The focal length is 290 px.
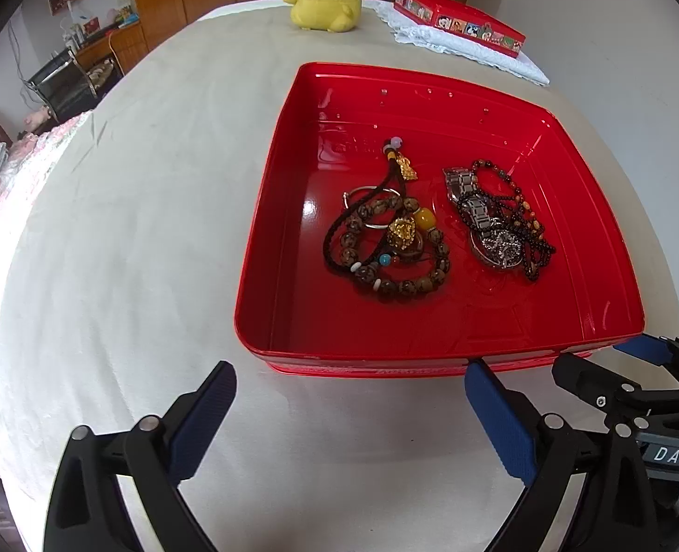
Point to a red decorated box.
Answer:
(457, 19)

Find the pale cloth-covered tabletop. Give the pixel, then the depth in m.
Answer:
(117, 242), 0.188 m

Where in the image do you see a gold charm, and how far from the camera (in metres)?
[400,233], 0.179 metres

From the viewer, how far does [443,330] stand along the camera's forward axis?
17.3 centimetres

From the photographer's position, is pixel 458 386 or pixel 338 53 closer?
pixel 458 386

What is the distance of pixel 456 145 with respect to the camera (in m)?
0.246

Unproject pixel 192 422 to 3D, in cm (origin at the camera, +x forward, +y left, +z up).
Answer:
(7.1, 4.6, -4.4)

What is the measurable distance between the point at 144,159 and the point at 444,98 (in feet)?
0.987

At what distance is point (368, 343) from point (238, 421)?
0.092 meters

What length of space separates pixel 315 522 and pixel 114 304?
0.204m

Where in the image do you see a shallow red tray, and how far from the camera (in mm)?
[276,224], 160 mm

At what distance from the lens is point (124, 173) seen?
220 millimetres

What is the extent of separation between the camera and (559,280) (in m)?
0.192

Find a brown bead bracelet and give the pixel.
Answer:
[392, 261]

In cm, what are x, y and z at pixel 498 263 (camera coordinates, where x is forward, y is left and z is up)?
(18.4, -11.5, 1.0)

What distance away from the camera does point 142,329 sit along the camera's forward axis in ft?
0.529

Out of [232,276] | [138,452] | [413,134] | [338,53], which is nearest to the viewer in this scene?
[138,452]

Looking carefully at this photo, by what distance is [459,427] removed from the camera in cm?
14.7

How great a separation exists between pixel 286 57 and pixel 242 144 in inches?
8.52

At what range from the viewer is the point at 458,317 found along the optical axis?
177 mm

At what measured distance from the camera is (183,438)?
0.209 feet

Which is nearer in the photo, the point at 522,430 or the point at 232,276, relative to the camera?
the point at 522,430
